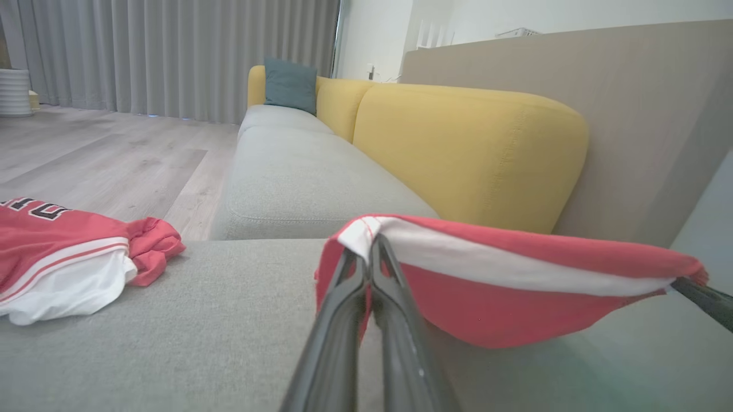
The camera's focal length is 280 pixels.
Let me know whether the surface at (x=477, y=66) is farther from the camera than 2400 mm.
No.
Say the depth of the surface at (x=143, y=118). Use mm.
Roughly 2757 mm from the viewpoint.
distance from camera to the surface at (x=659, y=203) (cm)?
Roughly 62.9 cm from the viewpoint.
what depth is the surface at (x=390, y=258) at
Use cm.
It's about 9.0 cm away.
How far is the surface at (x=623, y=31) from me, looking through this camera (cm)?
66.3 cm from the camera.
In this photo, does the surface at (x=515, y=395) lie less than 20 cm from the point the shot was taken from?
No.
